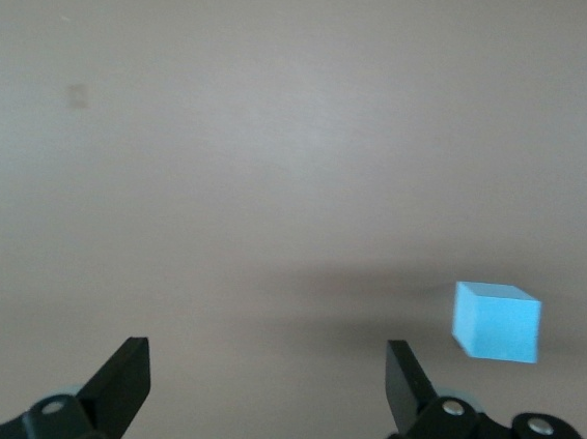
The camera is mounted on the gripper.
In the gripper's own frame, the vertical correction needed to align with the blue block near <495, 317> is 7.1cm down.
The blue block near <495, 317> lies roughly 29.4cm from the fingertips.
